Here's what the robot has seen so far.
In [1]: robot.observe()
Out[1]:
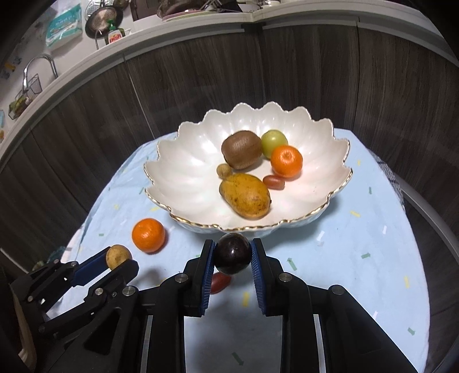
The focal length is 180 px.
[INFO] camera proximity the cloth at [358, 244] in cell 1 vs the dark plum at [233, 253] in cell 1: The dark plum
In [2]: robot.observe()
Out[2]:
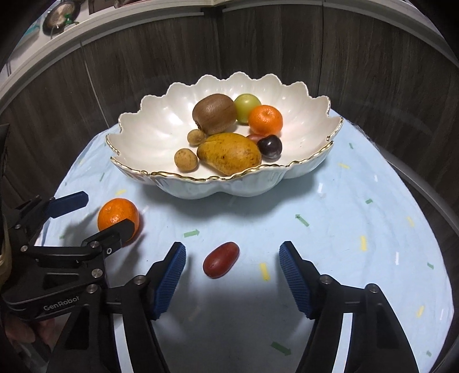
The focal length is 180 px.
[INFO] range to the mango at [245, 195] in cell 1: 20 cm
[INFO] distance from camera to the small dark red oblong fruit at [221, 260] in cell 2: 13 cm
